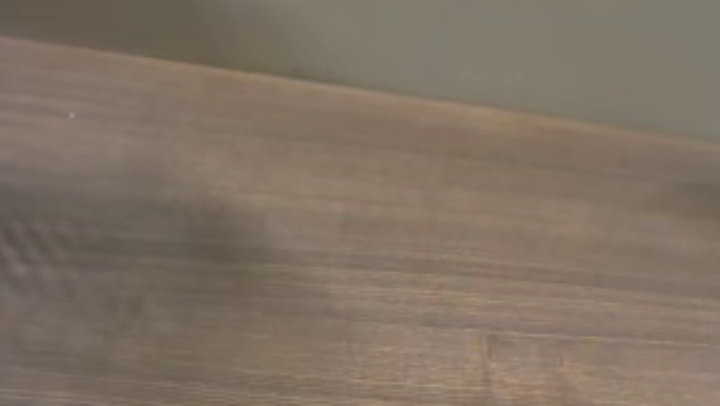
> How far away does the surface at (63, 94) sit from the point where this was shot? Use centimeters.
54.9
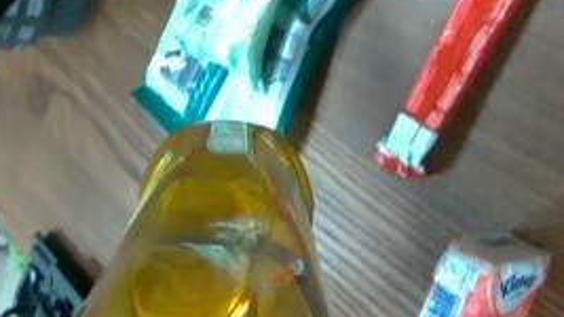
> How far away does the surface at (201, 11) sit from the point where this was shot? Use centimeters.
42.5
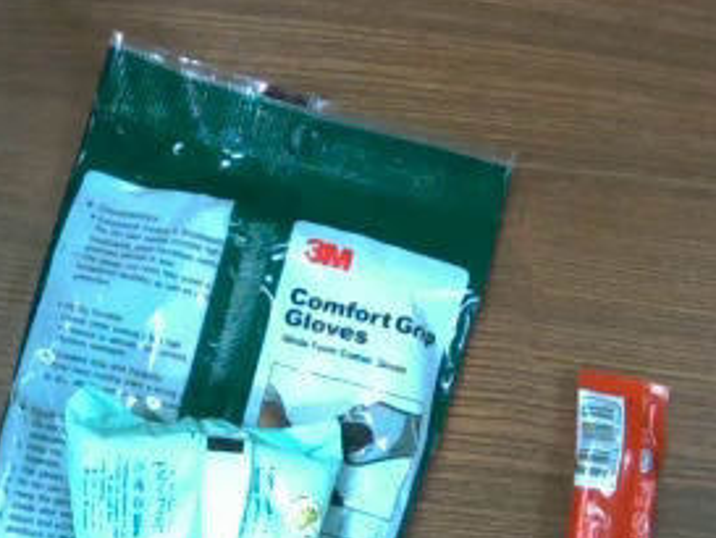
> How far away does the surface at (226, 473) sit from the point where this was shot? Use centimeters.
23.5
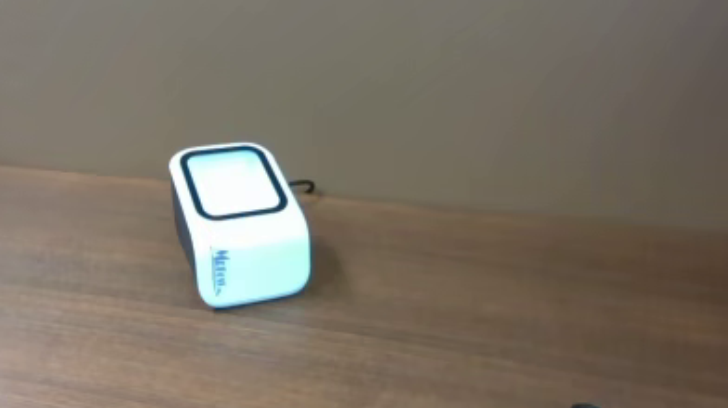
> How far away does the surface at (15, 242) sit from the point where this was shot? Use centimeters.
50.1
